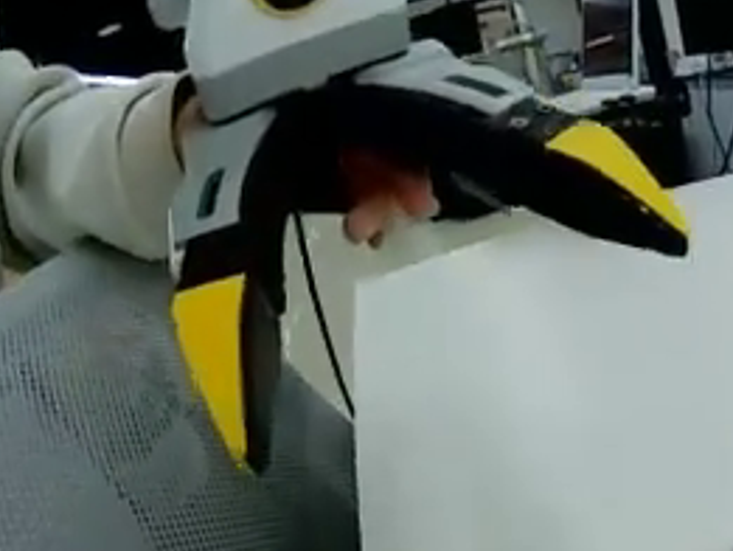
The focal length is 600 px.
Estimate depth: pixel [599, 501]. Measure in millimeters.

About 221 millimeters from the camera.

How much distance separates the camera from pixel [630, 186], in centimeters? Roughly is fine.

Roughly 14 centimeters from the viewpoint.

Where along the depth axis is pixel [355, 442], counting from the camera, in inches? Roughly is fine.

14 inches, roughly.

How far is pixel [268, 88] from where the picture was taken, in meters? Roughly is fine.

I'd say 0.20 meters.

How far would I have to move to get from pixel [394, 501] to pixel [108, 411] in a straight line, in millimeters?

I get 144 millimeters.

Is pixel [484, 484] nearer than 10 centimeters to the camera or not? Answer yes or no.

No.

